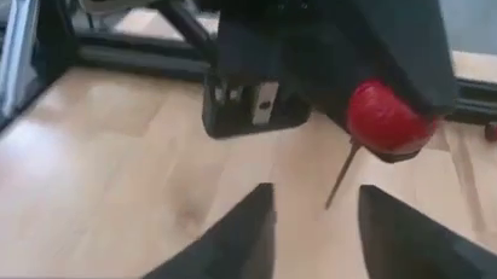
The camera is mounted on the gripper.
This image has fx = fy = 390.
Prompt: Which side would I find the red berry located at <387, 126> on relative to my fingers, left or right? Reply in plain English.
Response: I'm going with right.

